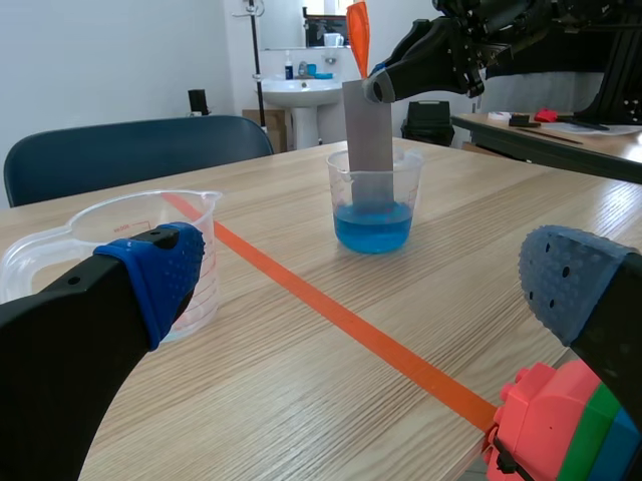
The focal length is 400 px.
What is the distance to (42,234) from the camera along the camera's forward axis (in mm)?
235

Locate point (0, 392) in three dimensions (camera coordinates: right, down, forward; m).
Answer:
(-0.045, 0.020, 0.054)

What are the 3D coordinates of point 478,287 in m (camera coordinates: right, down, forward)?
(0.132, 0.034, 0.337)

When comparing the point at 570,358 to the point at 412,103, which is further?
the point at 412,103

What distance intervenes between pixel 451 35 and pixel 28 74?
2.396m

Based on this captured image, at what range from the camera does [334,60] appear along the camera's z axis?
2737 mm

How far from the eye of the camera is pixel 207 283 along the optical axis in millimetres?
275

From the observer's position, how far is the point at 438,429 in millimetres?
210

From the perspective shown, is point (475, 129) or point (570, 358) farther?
point (475, 129)

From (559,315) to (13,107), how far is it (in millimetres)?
2589

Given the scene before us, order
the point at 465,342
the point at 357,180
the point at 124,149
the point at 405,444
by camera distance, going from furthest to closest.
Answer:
1. the point at 124,149
2. the point at 357,180
3. the point at 465,342
4. the point at 405,444

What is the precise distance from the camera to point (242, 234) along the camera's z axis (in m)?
0.437

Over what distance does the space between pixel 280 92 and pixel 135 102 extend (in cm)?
85.8

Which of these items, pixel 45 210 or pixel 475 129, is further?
pixel 475 129

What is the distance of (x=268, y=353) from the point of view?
0.871 ft

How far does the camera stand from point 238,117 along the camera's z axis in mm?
764

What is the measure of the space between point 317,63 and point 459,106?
3.337 ft

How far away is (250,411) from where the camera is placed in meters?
0.222

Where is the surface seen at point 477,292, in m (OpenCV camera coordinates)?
(0.128, 0.037, 0.329)

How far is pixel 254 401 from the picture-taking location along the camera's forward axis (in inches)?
8.99

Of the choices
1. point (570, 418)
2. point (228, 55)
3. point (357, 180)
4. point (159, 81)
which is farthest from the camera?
point (228, 55)

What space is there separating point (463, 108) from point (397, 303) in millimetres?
2592

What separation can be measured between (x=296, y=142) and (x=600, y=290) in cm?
269.6
